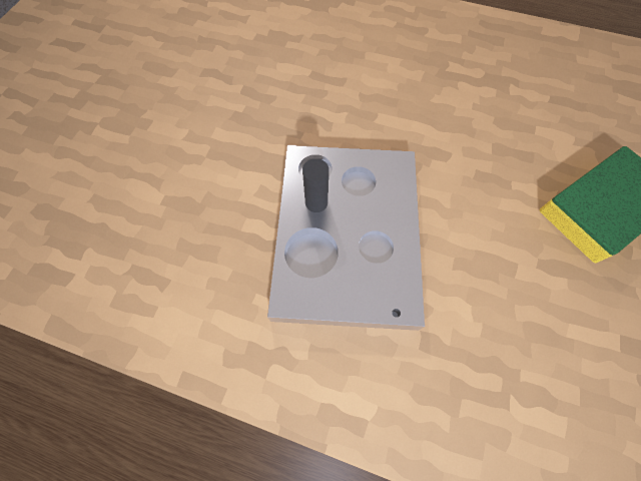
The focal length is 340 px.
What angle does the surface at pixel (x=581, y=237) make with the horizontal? about 89°
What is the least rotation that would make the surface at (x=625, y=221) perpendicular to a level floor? about 90°
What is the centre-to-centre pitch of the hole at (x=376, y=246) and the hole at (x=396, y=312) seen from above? about 0.06m
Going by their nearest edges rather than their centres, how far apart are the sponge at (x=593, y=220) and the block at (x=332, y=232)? about 0.13m
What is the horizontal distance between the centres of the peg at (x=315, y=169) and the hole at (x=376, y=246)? about 0.07m
